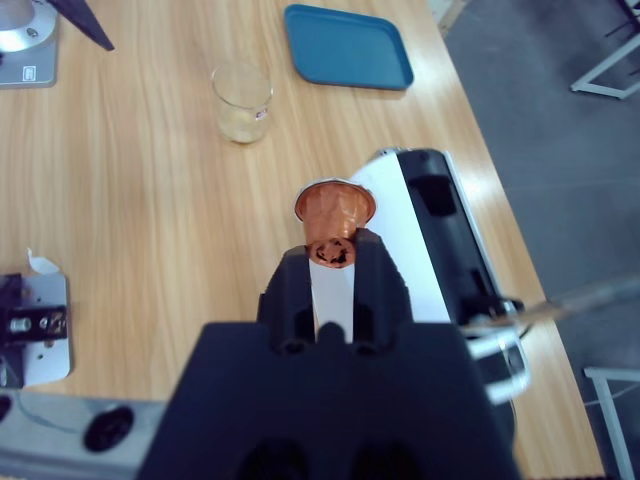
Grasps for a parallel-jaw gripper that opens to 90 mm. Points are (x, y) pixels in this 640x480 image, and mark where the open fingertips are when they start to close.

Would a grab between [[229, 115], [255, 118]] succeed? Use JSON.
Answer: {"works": false, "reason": "too_narrow"}

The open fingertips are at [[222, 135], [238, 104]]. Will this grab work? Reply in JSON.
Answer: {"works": true}

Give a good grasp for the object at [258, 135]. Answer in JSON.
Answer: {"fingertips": [[209, 113], [273, 119]]}

